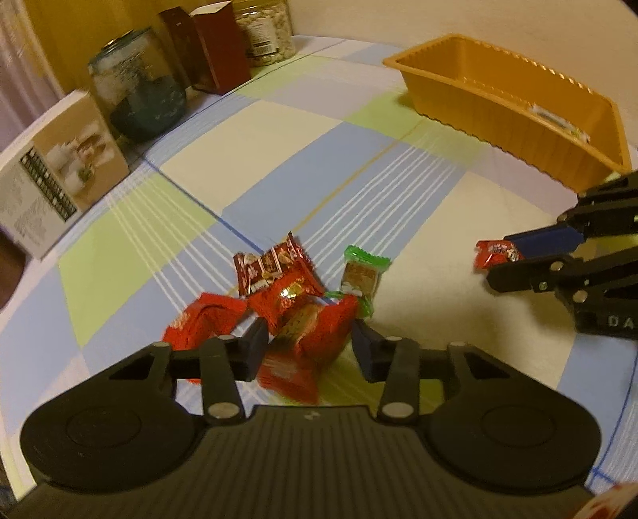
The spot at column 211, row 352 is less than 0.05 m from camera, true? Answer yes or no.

No.

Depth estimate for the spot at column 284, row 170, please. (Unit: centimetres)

27.9 cm.

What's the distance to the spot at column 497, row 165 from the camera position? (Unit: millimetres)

241 mm.

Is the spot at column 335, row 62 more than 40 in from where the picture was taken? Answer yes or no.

No.

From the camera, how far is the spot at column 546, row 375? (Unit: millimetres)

135 mm.

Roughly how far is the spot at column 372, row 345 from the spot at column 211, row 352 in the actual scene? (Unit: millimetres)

55 mm.

